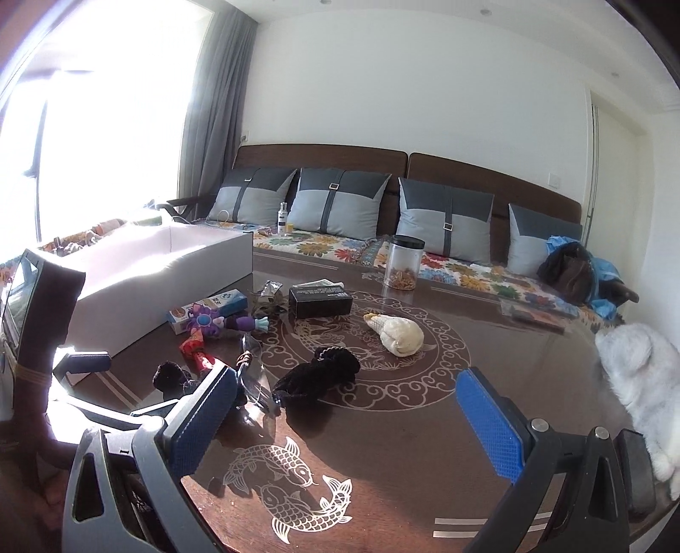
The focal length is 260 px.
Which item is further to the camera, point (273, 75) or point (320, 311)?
point (273, 75)

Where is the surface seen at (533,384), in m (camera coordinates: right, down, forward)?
(0.295, 0.145, 0.312)

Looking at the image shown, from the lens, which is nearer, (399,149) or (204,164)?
(399,149)

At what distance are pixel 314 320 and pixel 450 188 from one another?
1.31 metres

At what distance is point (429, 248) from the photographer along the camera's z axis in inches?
52.43

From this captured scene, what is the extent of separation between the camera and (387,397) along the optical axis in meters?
0.29

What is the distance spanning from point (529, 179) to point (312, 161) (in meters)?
1.48

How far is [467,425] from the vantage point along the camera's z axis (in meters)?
0.25

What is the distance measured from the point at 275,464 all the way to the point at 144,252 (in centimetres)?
65.5

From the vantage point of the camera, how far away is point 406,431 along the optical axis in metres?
0.24

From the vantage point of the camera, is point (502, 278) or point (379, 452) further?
point (502, 278)

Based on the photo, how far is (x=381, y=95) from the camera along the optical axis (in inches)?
55.14

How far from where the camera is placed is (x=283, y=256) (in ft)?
2.51

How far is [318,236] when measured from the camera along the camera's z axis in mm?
1404

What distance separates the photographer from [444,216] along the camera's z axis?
4.290ft

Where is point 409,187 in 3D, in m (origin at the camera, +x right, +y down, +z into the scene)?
(0.370, -0.597, 1.389)

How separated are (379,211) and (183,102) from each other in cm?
184.6
